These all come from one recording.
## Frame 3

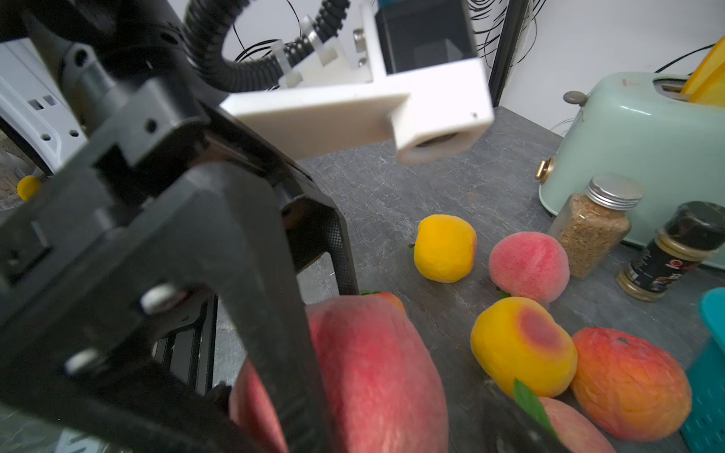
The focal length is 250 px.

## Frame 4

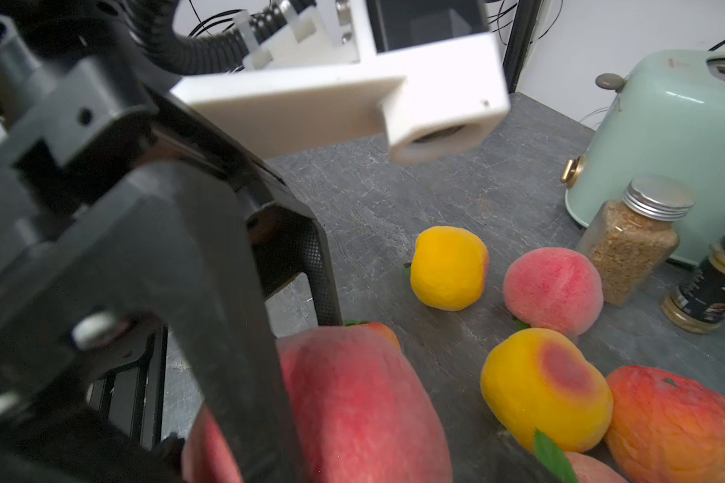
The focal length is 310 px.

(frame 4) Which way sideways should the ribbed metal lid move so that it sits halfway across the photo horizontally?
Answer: left
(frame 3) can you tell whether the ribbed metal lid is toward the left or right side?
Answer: right
